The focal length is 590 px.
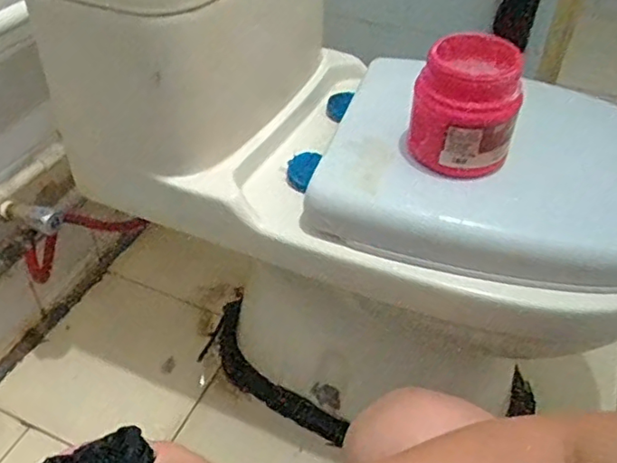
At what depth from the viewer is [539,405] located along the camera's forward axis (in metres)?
0.921

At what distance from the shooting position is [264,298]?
93.7 cm

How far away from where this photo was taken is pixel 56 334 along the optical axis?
3.355 feet

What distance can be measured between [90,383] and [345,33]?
2.231ft

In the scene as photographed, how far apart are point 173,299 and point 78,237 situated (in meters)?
0.201

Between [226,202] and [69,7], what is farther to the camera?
[226,202]

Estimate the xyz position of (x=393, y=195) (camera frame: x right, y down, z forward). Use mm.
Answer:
(81, -34, 569)

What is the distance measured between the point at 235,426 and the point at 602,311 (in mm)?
568

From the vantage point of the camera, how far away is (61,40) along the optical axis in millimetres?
571

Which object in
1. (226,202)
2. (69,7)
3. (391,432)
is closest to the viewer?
(391,432)

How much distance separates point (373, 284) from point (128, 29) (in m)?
0.333

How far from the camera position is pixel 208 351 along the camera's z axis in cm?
97.2

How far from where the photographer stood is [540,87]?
716 mm

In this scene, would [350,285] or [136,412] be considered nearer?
[350,285]

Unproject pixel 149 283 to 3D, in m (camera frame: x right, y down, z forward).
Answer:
(-0.291, 0.095, 1.085)

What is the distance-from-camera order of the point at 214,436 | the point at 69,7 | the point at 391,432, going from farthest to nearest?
1. the point at 214,436
2. the point at 69,7
3. the point at 391,432

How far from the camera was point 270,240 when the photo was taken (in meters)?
0.614

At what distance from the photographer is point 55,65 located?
59.6 centimetres

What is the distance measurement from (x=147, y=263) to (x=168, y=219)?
0.453 metres

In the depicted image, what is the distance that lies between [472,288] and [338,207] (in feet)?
0.489

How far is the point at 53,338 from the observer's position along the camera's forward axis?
101.7 cm

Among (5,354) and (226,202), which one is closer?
(226,202)

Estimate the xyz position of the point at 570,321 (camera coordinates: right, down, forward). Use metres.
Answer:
(0.248, 0.085, 0.560)
